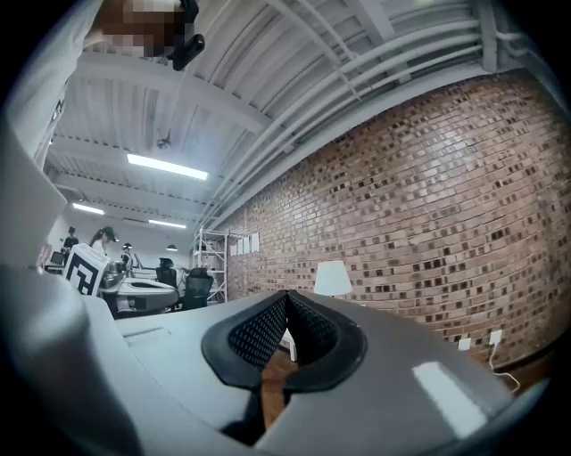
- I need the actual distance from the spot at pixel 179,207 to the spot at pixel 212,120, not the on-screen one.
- ~3.10m
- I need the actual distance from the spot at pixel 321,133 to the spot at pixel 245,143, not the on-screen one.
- ~1.22m
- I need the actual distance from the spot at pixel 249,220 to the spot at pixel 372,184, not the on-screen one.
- ~1.96m
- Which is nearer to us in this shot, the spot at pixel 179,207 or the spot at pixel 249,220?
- The spot at pixel 249,220 is the nearer one.
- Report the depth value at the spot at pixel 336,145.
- Roughly 1.29m from the viewpoint.
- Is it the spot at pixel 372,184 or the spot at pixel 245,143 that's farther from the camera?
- the spot at pixel 245,143
